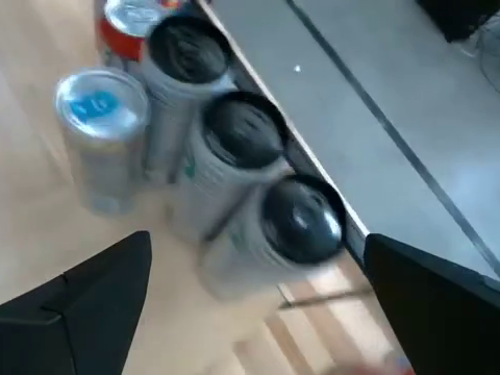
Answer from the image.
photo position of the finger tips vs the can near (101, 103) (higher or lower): Lower.
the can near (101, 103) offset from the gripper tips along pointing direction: 10.5 cm.
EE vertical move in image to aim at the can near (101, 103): Up.
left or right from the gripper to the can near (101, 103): Left.
